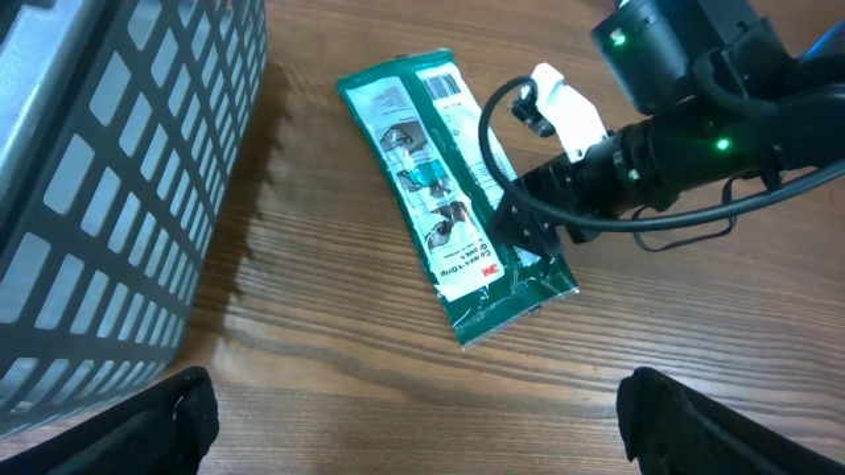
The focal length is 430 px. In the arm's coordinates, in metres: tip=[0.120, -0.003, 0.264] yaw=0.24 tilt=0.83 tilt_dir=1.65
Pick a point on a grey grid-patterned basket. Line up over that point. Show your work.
Grey grid-patterned basket: at (119, 178)
Spot straight below the gripper: (363, 395)
Gap right in the image ≈ -0.123 m
Gap up in the image ≈ 0.089 m
Image right, in the arm's axes = (cos(yaw), sin(yaw)) = (cos(0.24), sin(0.24)) = (0.971, 0.238)
Image up, in the arm's axes = (-sin(yaw), cos(yaw)) = (-0.238, 0.971)
Move = gap right * image right + gap up * image up = -0.123 * (0.971, 0.238) + 0.089 * (-0.238, 0.971) = (-0.141, 0.057) m
New position = tip + move = (0.120, -0.003) + (-0.141, 0.057) = (-0.021, 0.054) m
Distance to move = sqrt((-0.141)^2 + 0.057^2) = 0.152 m
Lined up before the move (within 0.02 m)? 0.152 >= 0.02, so no
